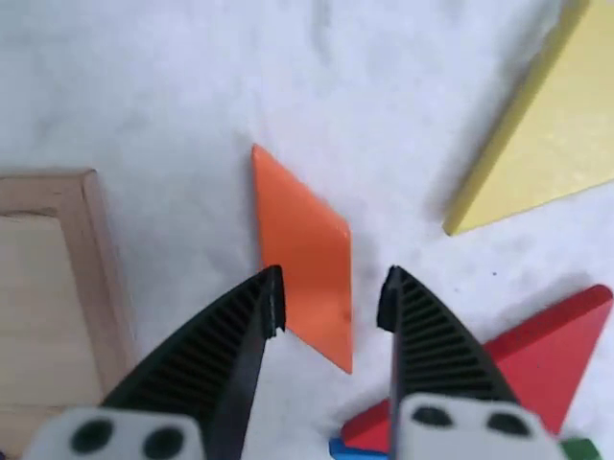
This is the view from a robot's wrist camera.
Prompt: At what distance from the camera does point (100, 166) appear, in cm? Tell me briefly.
Response: Roughly 13 centimeters from the viewpoint.

Prompt: What distance is there between point (366, 424) and point (577, 56), in cm? Tell me briefly.
Response: Straight line: 12 centimeters.

Prompt: Figure out whether point (577, 56) or point (35, 427) is nearer the camera. Tell me briefly.
Response: Point (577, 56).

Prompt: Depth of point (263, 231) from the viewer, in cm? Tell me briefly.
Response: Looks like 12 centimeters.

Prompt: Is point (366, 424) further away from the camera than point (209, 407)? Reply YES or NO.
Response: YES.

Prompt: Please determine how far apart point (263, 231) and point (35, 427) are. Use cm. Tell me briefly.
Response: Estimated: 12 centimeters.

